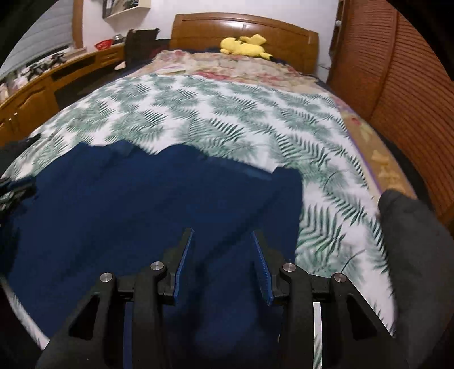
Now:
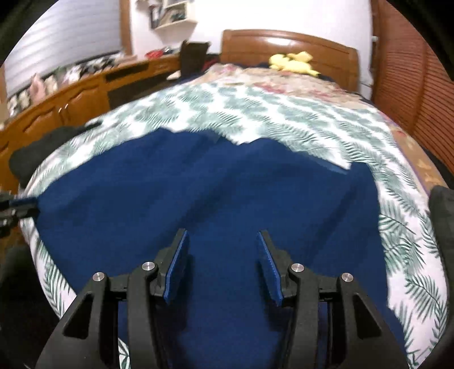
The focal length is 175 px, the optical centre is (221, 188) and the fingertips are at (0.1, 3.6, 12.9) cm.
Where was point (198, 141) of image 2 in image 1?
[109, 157]
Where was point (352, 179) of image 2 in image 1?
[276, 185]
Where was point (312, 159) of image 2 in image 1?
[224, 166]
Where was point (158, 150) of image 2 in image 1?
[71, 170]
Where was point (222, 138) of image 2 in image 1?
[136, 148]
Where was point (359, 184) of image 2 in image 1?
[282, 191]
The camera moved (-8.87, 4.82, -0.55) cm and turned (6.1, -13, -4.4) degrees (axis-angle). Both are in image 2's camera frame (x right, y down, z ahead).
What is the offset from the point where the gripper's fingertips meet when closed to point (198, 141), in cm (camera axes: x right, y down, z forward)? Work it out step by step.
Same point in image 1: (109, 157)
Lens distortion: too large to triangulate
Depth by eye ≈ 31.1 cm
Right of the camera ≈ -4.4 cm
Down from the camera ≈ -8.7 cm
Offset = (right, down, depth) − fingertips = (-4.4, -8.7, 31.1) − (0.1, 3.6, 12.9) = (-4.5, -12.3, 18.2) cm
Would closing now pinch that exact spot? no
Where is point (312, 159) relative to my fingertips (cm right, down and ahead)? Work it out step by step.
Same point in image 1: (224, 166)
Lens distortion: too large to triangulate
Depth by eye ≈ 26.7 cm
Right of the camera ≈ 15.4 cm
Down from the camera ≈ -4.9 cm
Offset = (right, down, depth) − fingertips = (15.4, -4.9, 26.7) − (0.1, 3.6, 12.9) = (15.3, -8.5, 13.8) cm
Would closing now pinch that exact spot? no
